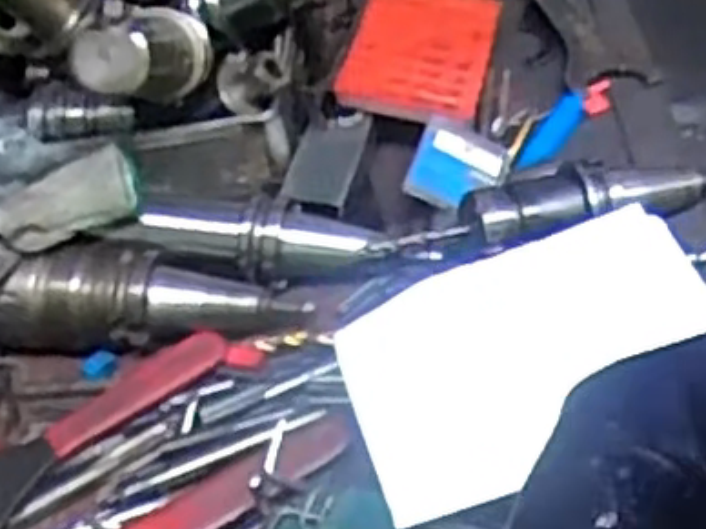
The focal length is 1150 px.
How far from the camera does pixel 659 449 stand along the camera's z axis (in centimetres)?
23.0

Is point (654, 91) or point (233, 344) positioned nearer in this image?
point (233, 344)

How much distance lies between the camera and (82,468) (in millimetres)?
677

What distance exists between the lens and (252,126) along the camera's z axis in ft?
2.531

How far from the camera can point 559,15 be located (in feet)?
2.906

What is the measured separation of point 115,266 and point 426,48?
27.4 cm

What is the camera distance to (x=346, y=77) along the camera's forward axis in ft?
2.647

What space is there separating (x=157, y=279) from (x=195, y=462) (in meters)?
0.118

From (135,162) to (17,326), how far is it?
12.7 centimetres

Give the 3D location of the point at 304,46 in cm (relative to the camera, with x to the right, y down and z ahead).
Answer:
(-3.6, -16.1, 85.1)

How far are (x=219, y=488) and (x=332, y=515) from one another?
7.3 cm

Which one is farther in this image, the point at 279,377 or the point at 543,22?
the point at 543,22

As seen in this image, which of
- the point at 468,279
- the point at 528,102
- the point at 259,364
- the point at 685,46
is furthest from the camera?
the point at 685,46

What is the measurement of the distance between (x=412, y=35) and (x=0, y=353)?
35.6 cm

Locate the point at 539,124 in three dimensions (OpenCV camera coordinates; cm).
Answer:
(13.4, -10.1, 82.0)

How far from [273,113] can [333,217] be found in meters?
0.086

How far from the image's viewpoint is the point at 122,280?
72.5cm

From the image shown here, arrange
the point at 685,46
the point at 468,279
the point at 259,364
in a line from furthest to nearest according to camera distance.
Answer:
1. the point at 685,46
2. the point at 259,364
3. the point at 468,279

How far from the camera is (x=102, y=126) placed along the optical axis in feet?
2.551

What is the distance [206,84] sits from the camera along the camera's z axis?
2.552 feet

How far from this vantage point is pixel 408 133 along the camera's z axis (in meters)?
0.833

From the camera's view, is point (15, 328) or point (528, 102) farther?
point (528, 102)

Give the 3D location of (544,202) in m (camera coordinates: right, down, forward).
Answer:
(0.120, -0.039, 0.718)
